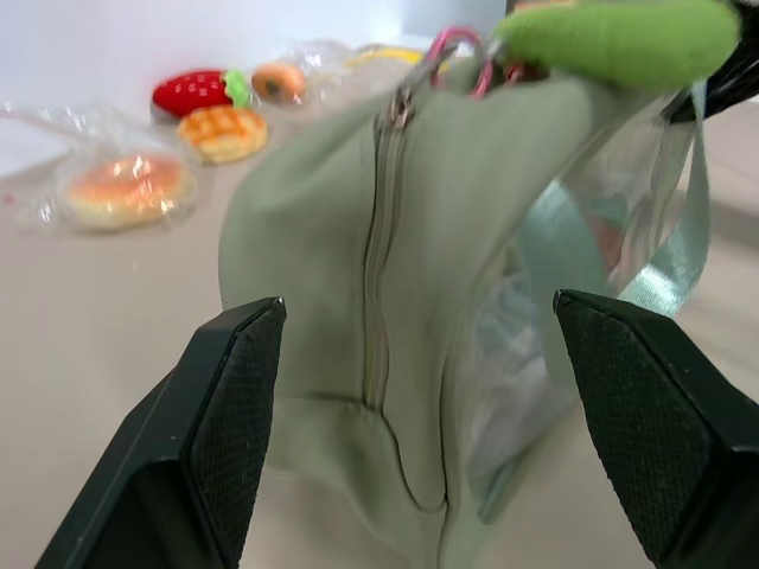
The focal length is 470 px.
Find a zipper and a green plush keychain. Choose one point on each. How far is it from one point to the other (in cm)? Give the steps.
Zipper: at (391, 123), depth ≈ 12.4 cm
Green plush keychain: at (652, 44), depth ≈ 11.2 cm
Offset in the image plane ≈ 6.5 cm
Depth offset = 12.4 - 11.2 = 1.2 cm
Straight-line distance = sqrt(offset in the image plane^2 + depth offset^2) = sqrt(6.5^2 + 1.2^2) = 6.6 cm
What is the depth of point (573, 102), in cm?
11.4
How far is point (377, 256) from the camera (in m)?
0.125
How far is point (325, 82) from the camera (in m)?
0.459
